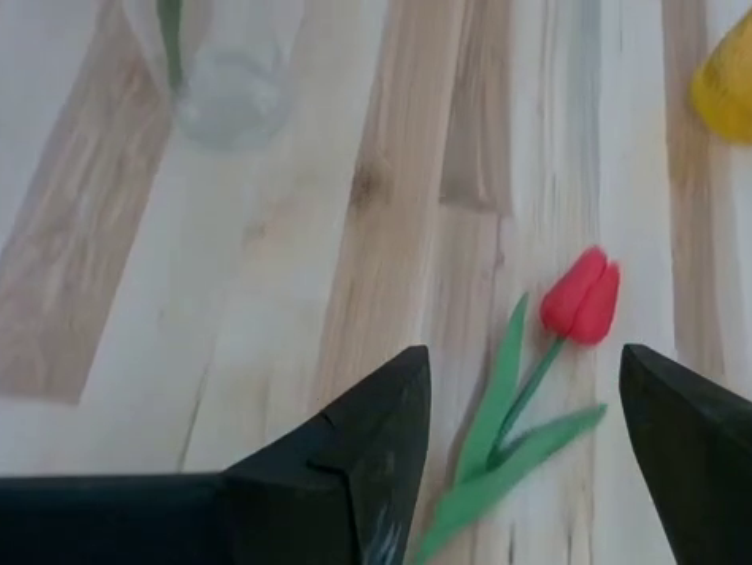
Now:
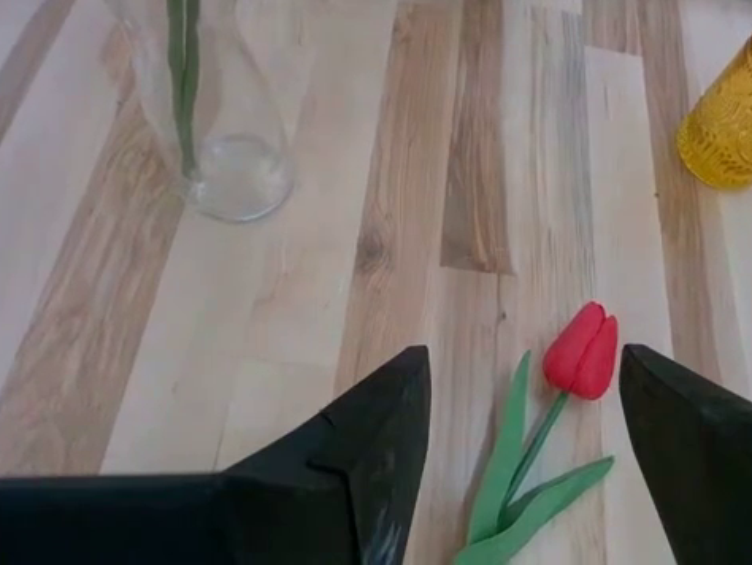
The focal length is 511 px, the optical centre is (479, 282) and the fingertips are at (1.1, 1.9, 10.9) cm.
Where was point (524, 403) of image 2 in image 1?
[519, 349]
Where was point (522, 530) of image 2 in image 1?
[511, 473]
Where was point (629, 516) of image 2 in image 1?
[618, 464]
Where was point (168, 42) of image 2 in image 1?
out of view
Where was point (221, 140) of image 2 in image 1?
[211, 57]
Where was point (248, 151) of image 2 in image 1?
[239, 70]
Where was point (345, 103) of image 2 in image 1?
[344, 27]
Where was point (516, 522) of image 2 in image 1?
[505, 464]
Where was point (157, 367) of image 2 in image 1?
[143, 291]
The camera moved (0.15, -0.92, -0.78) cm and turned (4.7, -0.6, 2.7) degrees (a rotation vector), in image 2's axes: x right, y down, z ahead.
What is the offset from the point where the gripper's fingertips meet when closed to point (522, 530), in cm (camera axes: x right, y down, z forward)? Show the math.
In image 1: (511, 473)
Lens distortion: small
Without the rotation = (511, 473) rotated by (-4.7, 0.6, -2.7) degrees = (528, 521)
Parallax in y = 521 − 530 = -9 px, too small to triangulate
Depth ≈ 22.0 cm
Right of the camera = (x − centre x) × depth ÷ focal length = (522 − 479) × 22.0 ÷ 511 = 1.9 cm
Down from the camera = (y − centre y) × depth ÷ focal length = (530 − 282) × 22.0 ÷ 511 = 10.7 cm
From the fingertips = (right, down, depth) − fingertips = (1.9, 10.7, 22.0) − (1.1, 1.9, 10.9) = (0.8, 8.8, 11.1) cm
Would the fingertips close on that exact spot? no
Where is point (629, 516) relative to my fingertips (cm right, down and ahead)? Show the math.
In image 1: (618, 464)
Lens distortion: small, but the shift is too small to rely on once the turn is undone
Depth ≈ 24.1 cm
Right of the camera = (x − centre x) × depth ÷ focal length = (629 − 479) × 24.1 ÷ 511 = 7.1 cm
Down from the camera = (y − centre y) × depth ÷ focal length = (516 − 282) × 24.1 ÷ 511 = 11.0 cm
From the fingertips = (right, down, depth) − fingertips = (7.1, 11.0, 24.1) − (1.1, 1.9, 10.9) = (6.0, 9.1, 13.2) cm
Would the fingertips close on that exact spot? no
